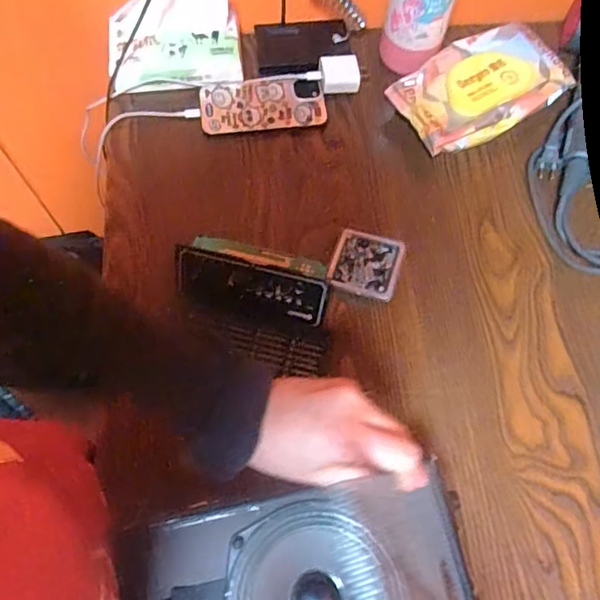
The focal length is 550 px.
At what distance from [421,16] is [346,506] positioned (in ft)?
1.526

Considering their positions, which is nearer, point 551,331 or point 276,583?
point 276,583

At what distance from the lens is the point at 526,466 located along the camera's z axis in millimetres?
496

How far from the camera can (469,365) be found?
1.725 ft

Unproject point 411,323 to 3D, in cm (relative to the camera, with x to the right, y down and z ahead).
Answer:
(10.9, 2.3, 53.5)

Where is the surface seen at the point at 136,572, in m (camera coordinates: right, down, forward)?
(-0.114, 0.190, 0.383)

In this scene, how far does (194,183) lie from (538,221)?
368 mm

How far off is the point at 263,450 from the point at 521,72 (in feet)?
1.656

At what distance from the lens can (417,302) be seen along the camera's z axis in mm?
540

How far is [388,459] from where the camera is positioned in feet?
0.939

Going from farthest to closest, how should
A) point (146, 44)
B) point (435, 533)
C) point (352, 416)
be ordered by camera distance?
point (146, 44), point (435, 533), point (352, 416)

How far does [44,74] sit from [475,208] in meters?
0.693

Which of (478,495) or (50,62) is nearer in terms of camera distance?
(478,495)

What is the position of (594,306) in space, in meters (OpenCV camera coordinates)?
(0.290, 0.007, 0.540)

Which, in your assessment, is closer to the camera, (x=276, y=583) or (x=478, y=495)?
(x=276, y=583)

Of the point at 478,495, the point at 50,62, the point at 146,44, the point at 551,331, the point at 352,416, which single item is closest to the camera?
the point at 352,416

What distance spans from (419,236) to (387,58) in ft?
0.710

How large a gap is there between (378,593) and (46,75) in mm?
859

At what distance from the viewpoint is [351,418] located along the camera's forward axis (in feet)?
0.938

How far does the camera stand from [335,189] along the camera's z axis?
58.7 cm

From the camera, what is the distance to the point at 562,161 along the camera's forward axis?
58.0 centimetres

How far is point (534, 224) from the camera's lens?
1.891 ft

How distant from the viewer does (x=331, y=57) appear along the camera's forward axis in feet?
1.993
